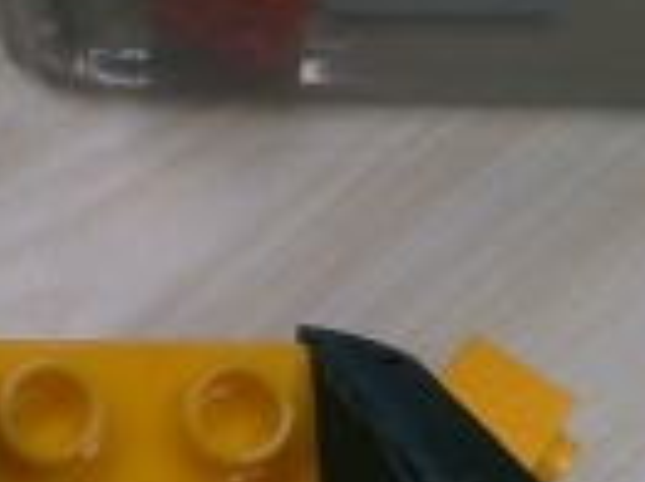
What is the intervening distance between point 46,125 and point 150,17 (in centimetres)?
3.9

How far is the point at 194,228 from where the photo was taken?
0.22 metres

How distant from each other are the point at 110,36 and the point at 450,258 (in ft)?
0.26

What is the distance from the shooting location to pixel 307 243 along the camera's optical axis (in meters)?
0.22

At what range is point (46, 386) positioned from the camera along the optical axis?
91 millimetres

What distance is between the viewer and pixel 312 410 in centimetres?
9.7

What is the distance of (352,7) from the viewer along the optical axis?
0.678ft

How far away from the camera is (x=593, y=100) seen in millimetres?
240

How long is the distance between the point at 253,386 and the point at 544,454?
94 mm

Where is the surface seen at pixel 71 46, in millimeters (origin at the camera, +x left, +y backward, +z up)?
(50, -214, 39)

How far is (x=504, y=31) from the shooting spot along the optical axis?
0.22 m

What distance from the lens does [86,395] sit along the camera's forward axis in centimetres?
9.0

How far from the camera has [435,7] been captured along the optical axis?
20.9cm

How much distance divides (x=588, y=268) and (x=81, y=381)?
0.516ft

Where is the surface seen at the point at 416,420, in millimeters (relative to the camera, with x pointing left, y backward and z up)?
(-7, -87, -14)

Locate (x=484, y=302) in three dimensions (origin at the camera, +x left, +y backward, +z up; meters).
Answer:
(-0.030, -0.223, -0.012)

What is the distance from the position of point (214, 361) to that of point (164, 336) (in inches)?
4.53
